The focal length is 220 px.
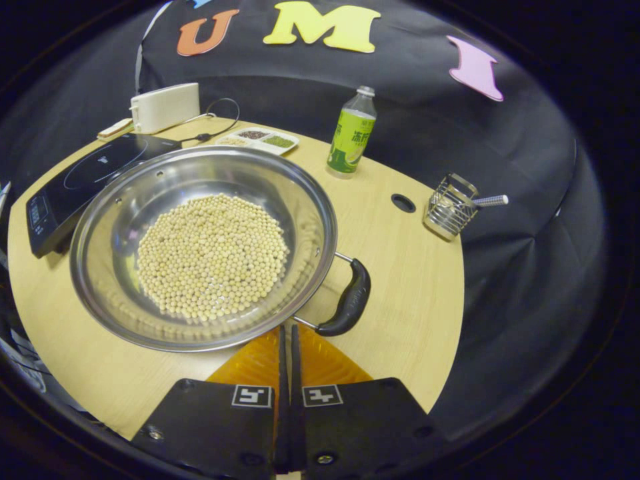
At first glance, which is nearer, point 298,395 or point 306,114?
point 298,395

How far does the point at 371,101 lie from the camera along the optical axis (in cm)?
29.3

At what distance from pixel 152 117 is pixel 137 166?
413 mm

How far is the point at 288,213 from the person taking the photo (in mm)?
231

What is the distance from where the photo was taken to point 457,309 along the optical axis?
0.839ft

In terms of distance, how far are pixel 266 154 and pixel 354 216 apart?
17.6 centimetres

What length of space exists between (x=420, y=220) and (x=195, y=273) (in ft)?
1.268

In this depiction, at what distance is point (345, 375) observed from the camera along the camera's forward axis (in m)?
0.085

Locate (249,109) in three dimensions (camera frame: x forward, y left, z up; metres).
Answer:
(0.578, 0.220, 0.516)

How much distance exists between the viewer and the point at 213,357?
0.152m

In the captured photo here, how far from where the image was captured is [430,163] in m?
0.550

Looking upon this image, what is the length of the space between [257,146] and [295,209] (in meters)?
0.287

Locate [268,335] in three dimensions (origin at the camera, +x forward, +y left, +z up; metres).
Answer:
(0.121, 0.031, -0.070)

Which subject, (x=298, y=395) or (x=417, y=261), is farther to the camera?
(x=417, y=261)

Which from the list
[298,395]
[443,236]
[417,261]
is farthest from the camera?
[443,236]

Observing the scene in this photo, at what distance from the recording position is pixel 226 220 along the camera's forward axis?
0.228m

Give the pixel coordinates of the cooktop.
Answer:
(83, 177)

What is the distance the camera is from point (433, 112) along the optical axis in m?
0.432
